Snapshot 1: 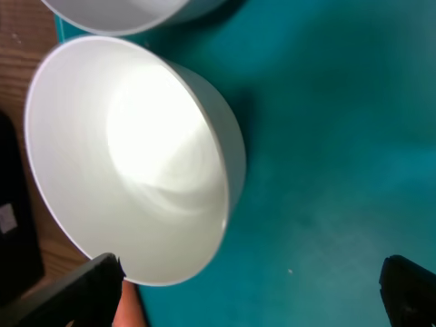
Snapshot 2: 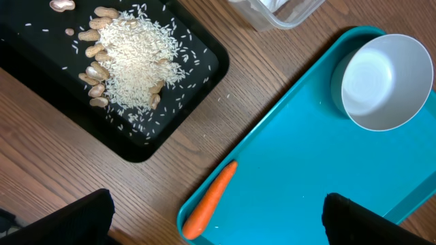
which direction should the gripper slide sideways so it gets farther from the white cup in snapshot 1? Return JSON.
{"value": "right"}
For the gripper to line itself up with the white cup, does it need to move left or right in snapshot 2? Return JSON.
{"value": "right"}
